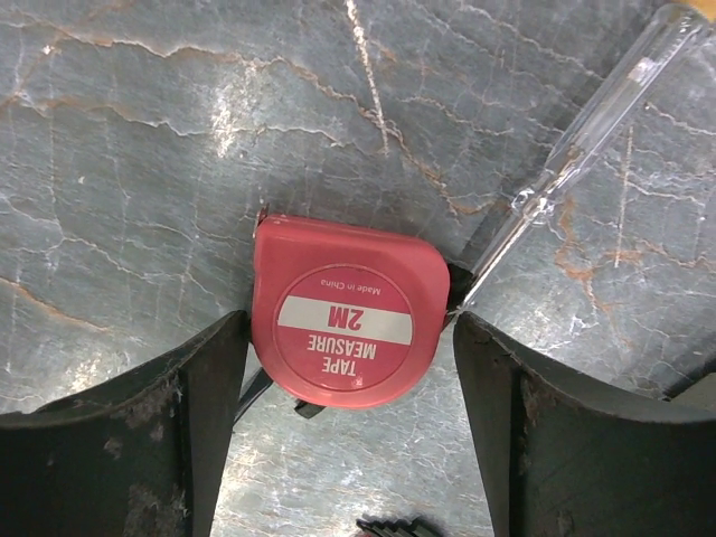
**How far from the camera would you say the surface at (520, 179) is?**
roughly 140 millimetres

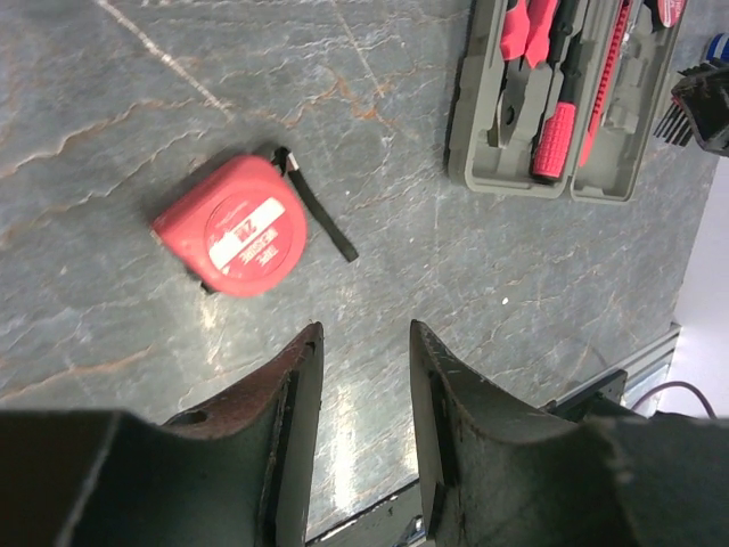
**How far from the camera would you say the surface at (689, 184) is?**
roughly 583 millimetres

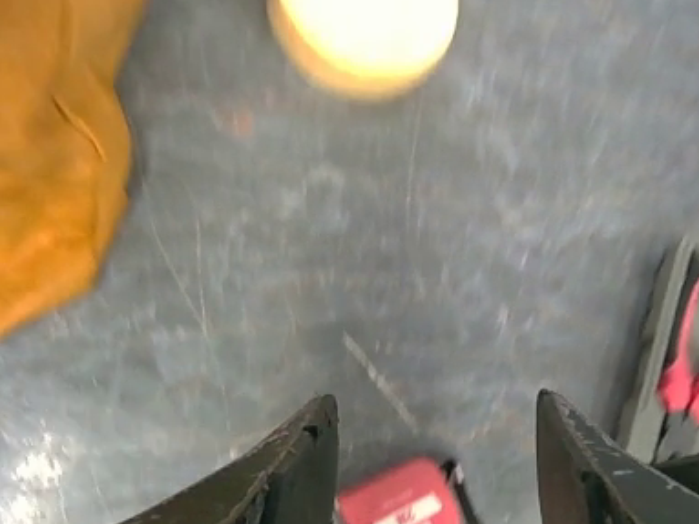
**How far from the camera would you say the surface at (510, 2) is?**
roughly 495 millimetres

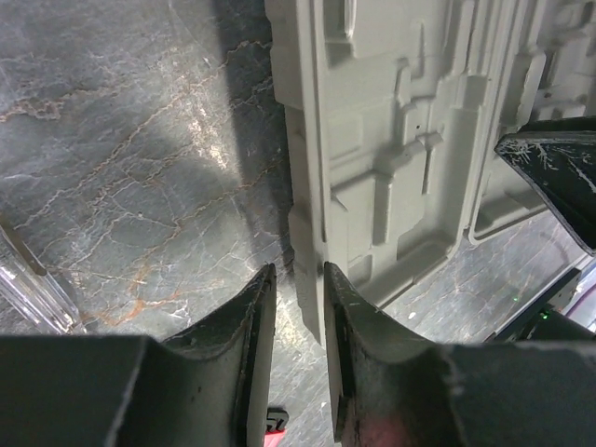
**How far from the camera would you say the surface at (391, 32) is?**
roughly 131 millimetres

